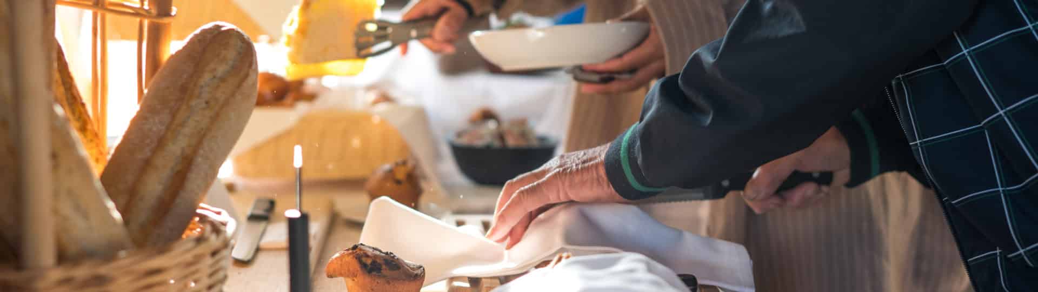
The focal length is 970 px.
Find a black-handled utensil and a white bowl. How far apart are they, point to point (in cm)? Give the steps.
Black-handled utensil: pixel (735, 186), depth ≈ 113.0 cm
White bowl: pixel (558, 45), depth ≈ 117.0 cm
Difference across the image ≈ 26.6 cm
Depth difference = 117.0 − 113.0 = 4.0 cm
Total distance = √(difference across the image² + depth difference²) = √(26.6² + 4.0²) = 26.9 cm
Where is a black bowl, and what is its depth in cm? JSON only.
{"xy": [500, 160], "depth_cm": 176.0}
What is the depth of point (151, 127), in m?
0.705
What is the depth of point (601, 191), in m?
0.966
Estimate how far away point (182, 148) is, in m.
0.699
